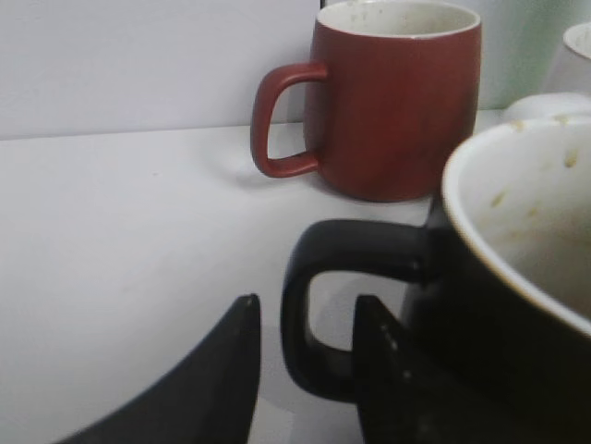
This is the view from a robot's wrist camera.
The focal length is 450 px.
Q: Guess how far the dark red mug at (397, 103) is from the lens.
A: 7.9 inches
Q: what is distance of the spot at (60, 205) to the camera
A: 9.4 inches
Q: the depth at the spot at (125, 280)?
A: 7.6 inches
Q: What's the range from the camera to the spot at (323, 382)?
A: 4.7 inches
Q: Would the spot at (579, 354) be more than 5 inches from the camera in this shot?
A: no
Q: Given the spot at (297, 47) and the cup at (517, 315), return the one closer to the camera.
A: the cup at (517, 315)
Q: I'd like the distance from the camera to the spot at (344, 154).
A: 8.8 inches
